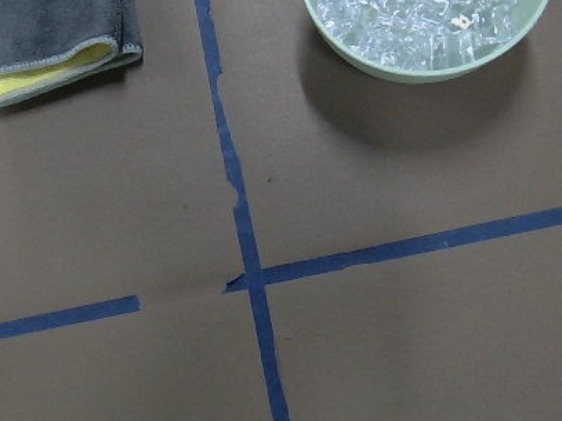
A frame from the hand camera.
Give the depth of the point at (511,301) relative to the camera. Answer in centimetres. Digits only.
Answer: 37.0
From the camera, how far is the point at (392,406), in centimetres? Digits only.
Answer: 36.4
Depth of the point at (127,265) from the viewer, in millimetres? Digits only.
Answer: 386
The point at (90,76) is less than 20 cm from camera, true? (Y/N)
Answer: N.
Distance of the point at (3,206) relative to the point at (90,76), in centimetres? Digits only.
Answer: 10.1
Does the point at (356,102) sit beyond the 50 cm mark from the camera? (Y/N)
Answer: N.
